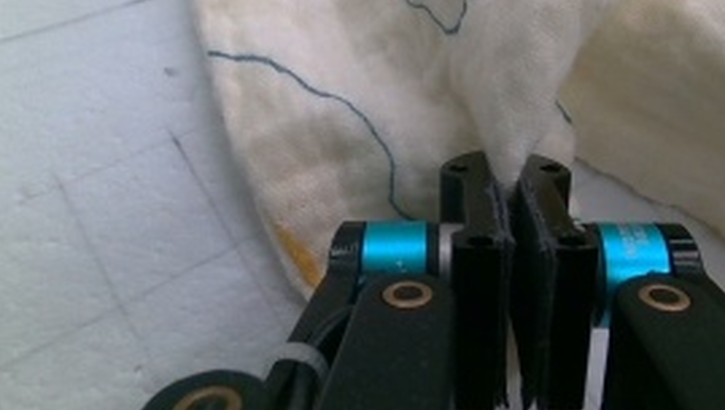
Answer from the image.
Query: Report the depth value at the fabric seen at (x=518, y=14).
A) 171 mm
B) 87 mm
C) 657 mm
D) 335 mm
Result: B
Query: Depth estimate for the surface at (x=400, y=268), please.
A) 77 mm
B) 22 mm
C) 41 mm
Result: A
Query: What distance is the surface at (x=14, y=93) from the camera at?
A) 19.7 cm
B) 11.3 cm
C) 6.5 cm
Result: B
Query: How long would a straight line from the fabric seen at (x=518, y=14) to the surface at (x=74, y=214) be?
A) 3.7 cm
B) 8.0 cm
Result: B
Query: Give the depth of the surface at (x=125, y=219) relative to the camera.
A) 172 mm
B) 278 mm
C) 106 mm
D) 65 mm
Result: C
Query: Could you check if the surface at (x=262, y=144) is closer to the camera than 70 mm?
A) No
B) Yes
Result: A
